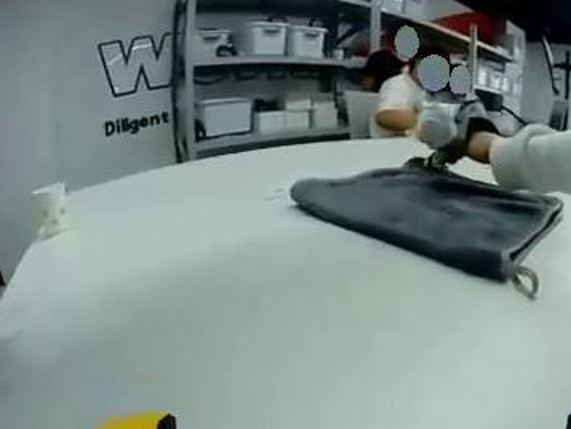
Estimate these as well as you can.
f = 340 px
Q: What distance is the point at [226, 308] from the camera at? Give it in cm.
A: 27.3 cm
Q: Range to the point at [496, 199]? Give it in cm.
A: 47.1 cm
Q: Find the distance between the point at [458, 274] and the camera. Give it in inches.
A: 11.4 in
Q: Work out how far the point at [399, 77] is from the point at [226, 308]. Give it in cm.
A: 187.8 cm
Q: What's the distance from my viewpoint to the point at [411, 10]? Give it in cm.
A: 274.9 cm
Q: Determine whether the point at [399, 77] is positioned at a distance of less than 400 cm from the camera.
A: Yes
